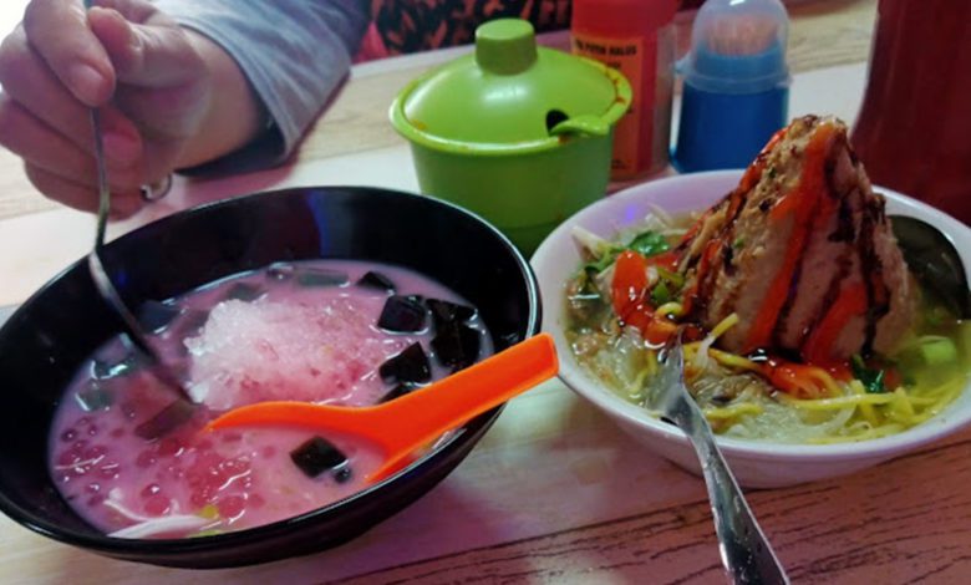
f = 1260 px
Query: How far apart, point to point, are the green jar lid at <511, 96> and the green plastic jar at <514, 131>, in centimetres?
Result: roughly 1.7 centimetres
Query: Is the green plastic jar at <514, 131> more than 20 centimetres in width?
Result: no
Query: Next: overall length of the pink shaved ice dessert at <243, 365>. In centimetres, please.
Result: roughly 14.5 centimetres
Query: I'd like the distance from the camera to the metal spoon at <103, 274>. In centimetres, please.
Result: roughly 42.9 centimetres
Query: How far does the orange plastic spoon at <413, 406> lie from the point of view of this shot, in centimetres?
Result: roughly 38.3 centimetres
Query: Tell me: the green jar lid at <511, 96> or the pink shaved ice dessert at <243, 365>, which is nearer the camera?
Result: the pink shaved ice dessert
